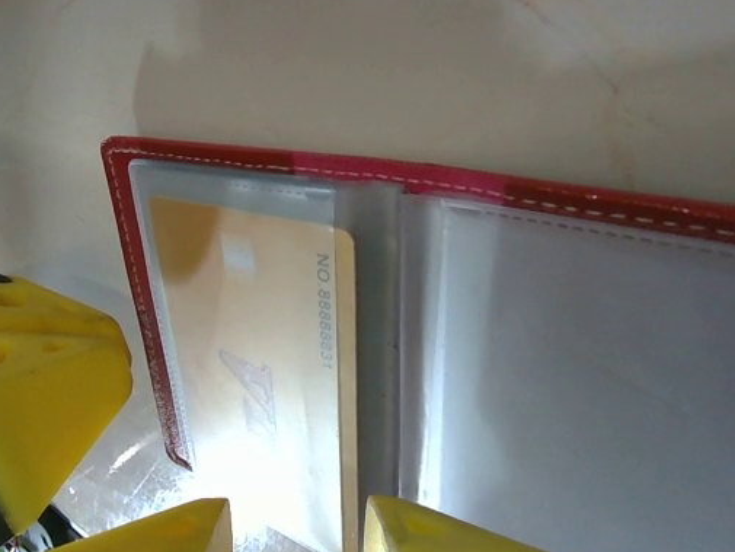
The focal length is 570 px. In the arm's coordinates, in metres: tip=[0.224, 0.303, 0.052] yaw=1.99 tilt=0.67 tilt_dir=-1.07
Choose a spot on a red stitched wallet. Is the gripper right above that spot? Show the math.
Red stitched wallet: at (553, 338)
Where the gripper would land: (389, 433)
Error right in the picture ~ 0.023 m
Error up in the picture ~ 0.028 m
Picture right, in the arm's axes = (cos(yaw), sin(yaw)) = (cos(1.99), sin(1.99)) = (-0.407, 0.913)
Picture up, in the arm's axes = (-sin(yaw), cos(yaw)) = (-0.913, -0.407)
Move = error right * picture right + error up * picture up = 0.023 * (-0.407, 0.913) + 0.028 * (-0.913, -0.407) = (-0.035, 0.010) m
New position = tip + move = (0.224, 0.303) + (-0.035, 0.010) = (0.189, 0.313) m
Distance to move = sqrt((-0.035)**2 + 0.010**2) = 0.036 m
Lined up (within 0.02 m)? 0.036 >= 0.02, so no
